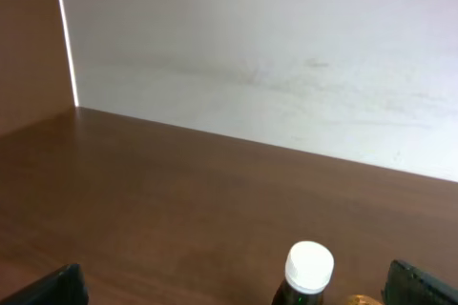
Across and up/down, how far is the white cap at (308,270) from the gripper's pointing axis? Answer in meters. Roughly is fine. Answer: The gripper should go 0.05 meters right and 0.07 meters down.
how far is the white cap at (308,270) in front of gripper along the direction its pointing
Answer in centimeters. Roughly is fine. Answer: 8 centimeters ahead.
